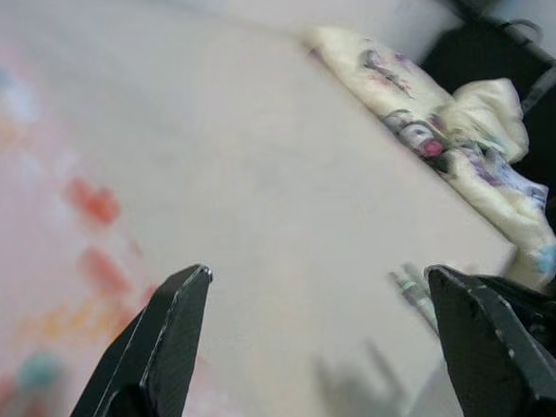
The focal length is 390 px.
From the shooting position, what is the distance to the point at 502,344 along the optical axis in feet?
0.24

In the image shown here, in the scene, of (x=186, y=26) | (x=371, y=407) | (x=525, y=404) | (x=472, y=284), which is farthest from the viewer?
(x=186, y=26)

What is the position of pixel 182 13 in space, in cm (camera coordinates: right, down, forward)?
(-22.0, -44.7, 89.7)

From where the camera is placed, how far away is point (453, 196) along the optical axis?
981mm

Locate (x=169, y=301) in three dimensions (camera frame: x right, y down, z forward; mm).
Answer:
(-24, 21, 86)

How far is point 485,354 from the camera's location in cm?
8.0

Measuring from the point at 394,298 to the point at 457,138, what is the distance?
0.80 meters

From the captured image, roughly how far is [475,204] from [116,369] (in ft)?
3.48

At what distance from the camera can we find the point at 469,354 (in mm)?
86

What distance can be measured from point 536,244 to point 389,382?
0.71 meters

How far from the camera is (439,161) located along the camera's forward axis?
106.2 centimetres

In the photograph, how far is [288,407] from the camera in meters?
0.35

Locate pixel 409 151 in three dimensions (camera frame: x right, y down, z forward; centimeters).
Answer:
(36.4, -15.8, 106.4)

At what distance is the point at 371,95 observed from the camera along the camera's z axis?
1.17 meters

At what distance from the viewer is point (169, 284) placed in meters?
0.09

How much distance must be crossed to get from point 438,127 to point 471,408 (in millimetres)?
1147

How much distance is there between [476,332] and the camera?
84 mm

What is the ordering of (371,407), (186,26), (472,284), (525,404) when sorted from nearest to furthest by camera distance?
(525,404), (472,284), (371,407), (186,26)

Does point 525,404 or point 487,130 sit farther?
point 487,130

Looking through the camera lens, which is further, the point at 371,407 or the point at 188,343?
the point at 371,407

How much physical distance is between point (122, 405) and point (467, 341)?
7.4 cm

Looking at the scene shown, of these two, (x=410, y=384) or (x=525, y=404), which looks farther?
(x=410, y=384)
